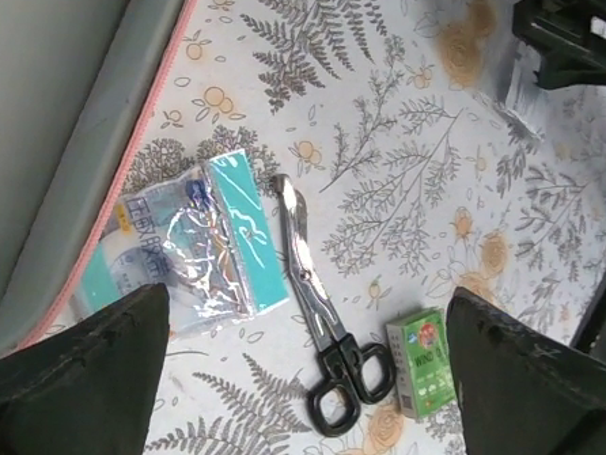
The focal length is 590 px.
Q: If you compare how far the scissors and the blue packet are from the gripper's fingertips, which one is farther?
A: scissors
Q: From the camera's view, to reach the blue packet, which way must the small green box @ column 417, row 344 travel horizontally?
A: left
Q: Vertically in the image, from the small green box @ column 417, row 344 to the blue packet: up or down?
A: up
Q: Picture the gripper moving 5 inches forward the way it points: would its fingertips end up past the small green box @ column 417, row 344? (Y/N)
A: Y
